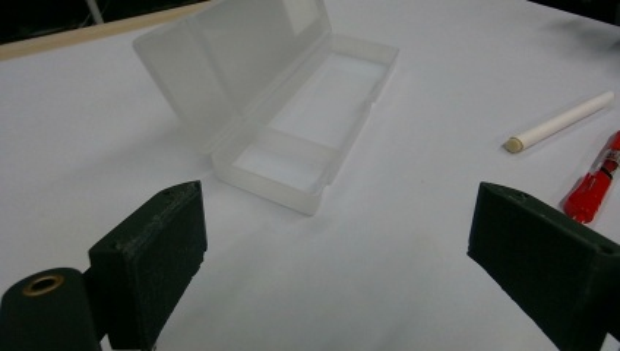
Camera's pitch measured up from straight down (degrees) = 43
